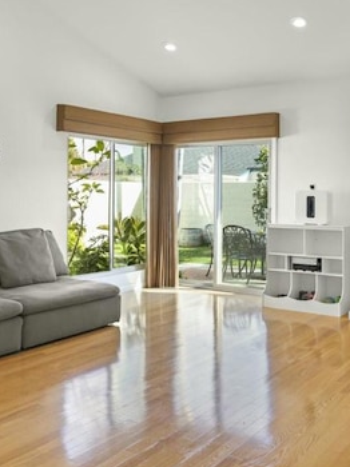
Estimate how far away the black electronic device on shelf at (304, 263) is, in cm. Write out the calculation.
Endpoints: (290, 263), (321, 265)
Real span ≈ 35.1 cm
Apparent span = √((321 - 290)² + (265 - 263)²) = 31 px
Focal length ≈ 550 px
Distance from the camera = focal length × real span / apparent span = 550 × 35.1 / 31 = 622.7 cm
